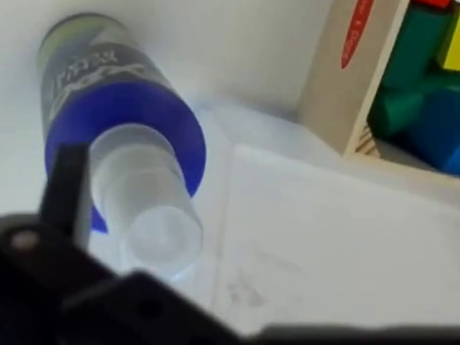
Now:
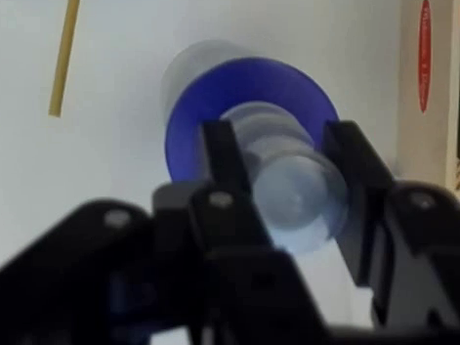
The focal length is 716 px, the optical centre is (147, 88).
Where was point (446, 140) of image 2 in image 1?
[362, 102]
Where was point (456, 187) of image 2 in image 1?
[357, 149]
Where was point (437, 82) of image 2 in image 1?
[367, 43]
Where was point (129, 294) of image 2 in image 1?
on the gripper
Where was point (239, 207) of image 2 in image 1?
on the gripper
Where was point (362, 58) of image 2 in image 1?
out of view
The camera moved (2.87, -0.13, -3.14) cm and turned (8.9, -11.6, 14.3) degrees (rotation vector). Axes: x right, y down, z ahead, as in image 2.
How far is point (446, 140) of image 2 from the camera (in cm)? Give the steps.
Match in image 1: (362, 102)
Lens distortion: small
Corrected for the turn = (362, 102) rotated by (-8.9, 11.6, -14.3) degrees = (545, 141)
Parallax in x = 545 − 446 = 99 px
Pixels from centre = 545 − 147 = 398 px
Depth = (focal length × move right − pixels from centre × move ahead) / parallax = (716 × 2.87 − 398 × (-3.14)) / 99 = (2054.92 − (-1249.72)) / 99 = 3304.64 / 99 = 33.4 cm
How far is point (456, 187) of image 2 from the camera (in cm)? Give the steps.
Match in image 1: (357, 149)
Lens distortion: small
Corrected for the turn = (357, 149) rotated by (-8.9, 11.6, -14.3) degrees = (557, 193)
Parallax in x = 557 − 456 = 101 px
Pixels from centre = 557 − 147 = 410 px
Depth = (focal length × move right − pixels from centre × move ahead) / parallax = (716 × 2.87 − 410 × (-3.14)) / 101 = (2054.92 − (-1287.4)) / 101 = 3342.32 / 101 = 33.1 cm
